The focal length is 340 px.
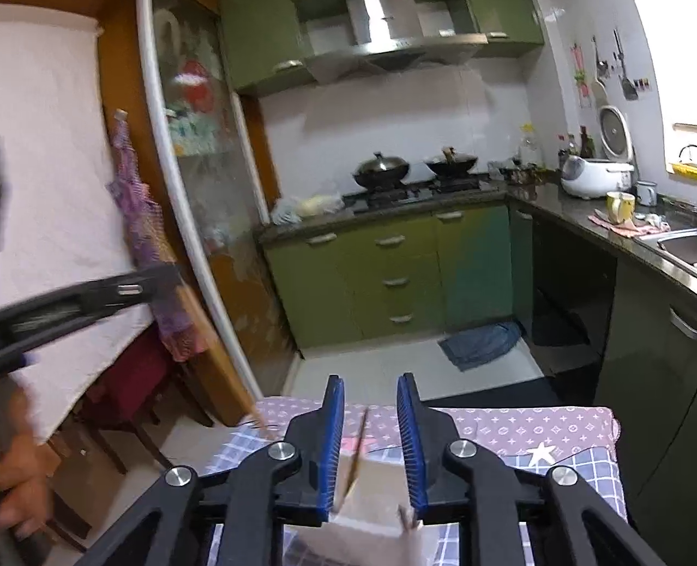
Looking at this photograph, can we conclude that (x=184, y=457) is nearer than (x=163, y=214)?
No

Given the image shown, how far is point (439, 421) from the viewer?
0.09m

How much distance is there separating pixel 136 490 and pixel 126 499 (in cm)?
8.3

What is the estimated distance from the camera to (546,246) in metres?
1.17

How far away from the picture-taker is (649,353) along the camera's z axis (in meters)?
0.57

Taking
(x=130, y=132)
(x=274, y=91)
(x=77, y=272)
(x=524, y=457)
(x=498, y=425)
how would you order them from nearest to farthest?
(x=524, y=457)
(x=498, y=425)
(x=77, y=272)
(x=130, y=132)
(x=274, y=91)

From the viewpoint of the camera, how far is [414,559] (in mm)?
197

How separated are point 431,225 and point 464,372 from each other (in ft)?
2.47

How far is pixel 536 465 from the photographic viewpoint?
328mm

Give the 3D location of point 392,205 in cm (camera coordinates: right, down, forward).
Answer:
(21.8, -38.6, 164.0)

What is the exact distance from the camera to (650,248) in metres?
0.59

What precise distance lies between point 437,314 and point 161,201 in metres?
1.48

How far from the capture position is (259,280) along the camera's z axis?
65.90 inches

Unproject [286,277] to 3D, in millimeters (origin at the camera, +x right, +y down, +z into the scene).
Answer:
(-334, -32, 1782)

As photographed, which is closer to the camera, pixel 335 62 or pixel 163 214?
pixel 163 214

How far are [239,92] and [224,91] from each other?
0.12 meters

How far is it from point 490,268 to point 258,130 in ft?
5.22

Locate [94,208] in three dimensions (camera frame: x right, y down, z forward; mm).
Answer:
(-944, -295, 964)

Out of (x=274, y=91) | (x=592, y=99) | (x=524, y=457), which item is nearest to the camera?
(x=524, y=457)

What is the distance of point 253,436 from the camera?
51.0 centimetres

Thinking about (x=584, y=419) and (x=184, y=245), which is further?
(x=184, y=245)

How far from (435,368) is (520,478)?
1.70m

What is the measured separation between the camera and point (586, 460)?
30.2 centimetres
